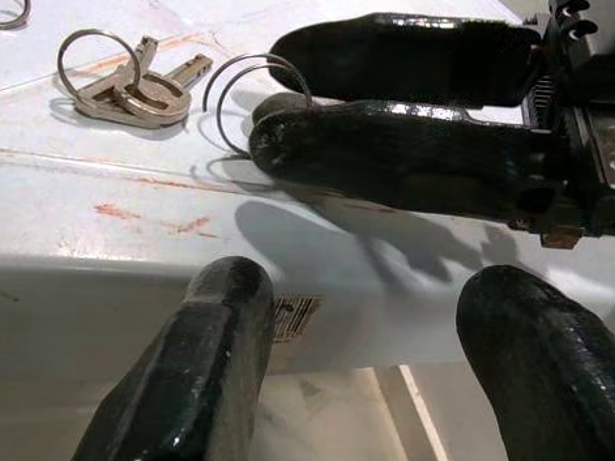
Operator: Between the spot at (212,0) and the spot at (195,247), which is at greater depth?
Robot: The spot at (212,0) is the farther one.
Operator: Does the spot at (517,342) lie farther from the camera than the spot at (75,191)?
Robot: no
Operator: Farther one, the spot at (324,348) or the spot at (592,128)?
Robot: The spot at (324,348) sits farther back.
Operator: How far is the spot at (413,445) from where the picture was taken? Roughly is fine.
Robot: I'd estimate 93 centimetres.
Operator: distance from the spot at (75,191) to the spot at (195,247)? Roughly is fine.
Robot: My estimate is 3 centimetres.
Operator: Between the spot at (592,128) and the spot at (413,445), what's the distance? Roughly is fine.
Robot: About 92 centimetres apart.
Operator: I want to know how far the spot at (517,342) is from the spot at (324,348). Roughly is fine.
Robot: approx 7 centimetres
